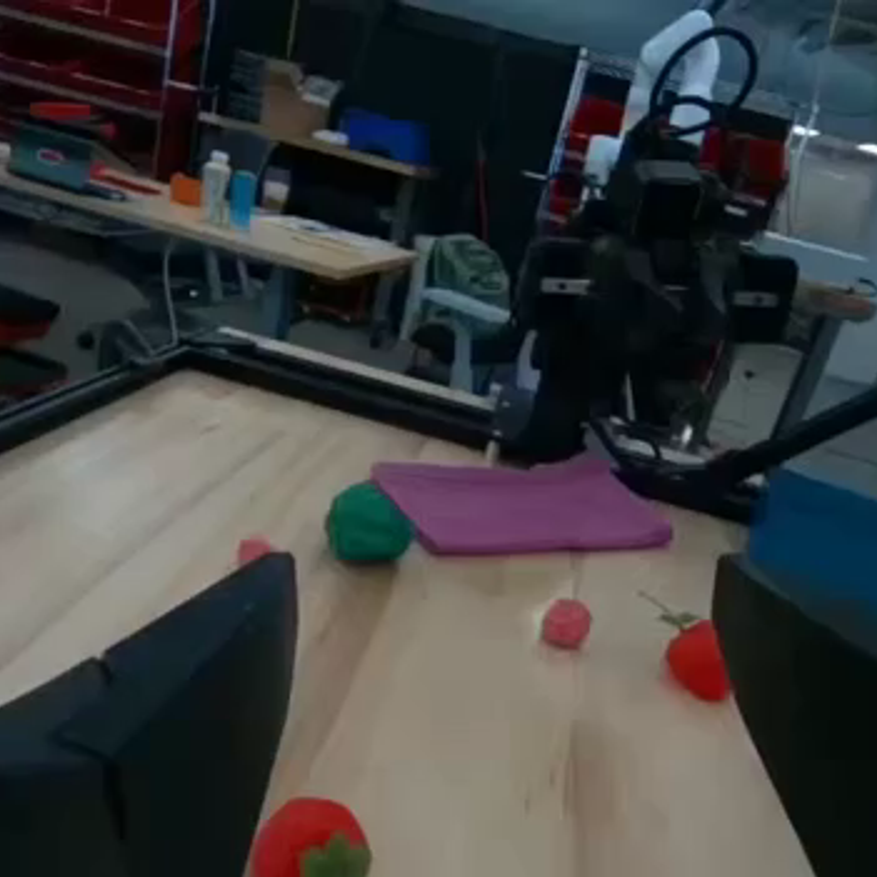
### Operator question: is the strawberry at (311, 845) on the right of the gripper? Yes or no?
No.

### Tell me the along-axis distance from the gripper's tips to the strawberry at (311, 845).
Still 4.2 in.

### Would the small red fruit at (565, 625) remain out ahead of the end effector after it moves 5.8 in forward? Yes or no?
Yes.

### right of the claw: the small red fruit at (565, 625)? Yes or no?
Yes.

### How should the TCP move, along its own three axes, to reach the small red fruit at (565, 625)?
It's 2.6 in right, 7.9 in down and 12.5 in forward.

